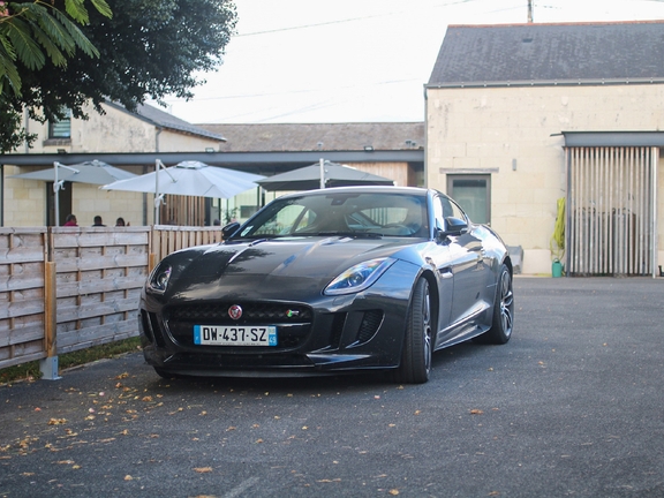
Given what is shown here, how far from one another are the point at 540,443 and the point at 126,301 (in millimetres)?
5311

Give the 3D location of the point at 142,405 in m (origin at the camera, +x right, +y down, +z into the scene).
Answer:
(-1.14, 0.94, 5.92)

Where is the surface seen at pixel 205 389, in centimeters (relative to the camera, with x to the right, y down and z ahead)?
(-82, 92, 641)

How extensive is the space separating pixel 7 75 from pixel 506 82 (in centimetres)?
2129

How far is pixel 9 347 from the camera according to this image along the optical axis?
6868mm

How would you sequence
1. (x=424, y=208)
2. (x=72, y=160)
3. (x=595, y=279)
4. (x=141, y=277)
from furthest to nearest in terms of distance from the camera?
1. (x=72, y=160)
2. (x=595, y=279)
3. (x=141, y=277)
4. (x=424, y=208)

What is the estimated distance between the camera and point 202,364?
20.3 ft

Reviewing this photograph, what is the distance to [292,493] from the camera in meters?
3.83

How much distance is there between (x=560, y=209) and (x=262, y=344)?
18971 millimetres

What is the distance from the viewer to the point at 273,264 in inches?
250

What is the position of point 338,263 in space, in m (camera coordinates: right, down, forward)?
(0.04, 0.09, 6.29)

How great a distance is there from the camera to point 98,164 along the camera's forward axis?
23790 millimetres

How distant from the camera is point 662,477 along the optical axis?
4033mm

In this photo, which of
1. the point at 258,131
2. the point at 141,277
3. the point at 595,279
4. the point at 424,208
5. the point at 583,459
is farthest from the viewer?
the point at 258,131

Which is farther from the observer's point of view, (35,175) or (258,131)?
(258,131)

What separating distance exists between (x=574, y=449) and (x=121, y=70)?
9.90 metres

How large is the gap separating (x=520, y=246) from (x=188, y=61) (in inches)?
518

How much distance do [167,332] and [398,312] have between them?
148 centimetres

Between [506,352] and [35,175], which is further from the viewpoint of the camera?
[35,175]

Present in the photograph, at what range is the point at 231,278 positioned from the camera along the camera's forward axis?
625 centimetres

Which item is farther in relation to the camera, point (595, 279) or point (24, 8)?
point (595, 279)

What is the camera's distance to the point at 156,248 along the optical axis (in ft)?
31.7

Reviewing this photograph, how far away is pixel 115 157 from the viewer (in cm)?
2798
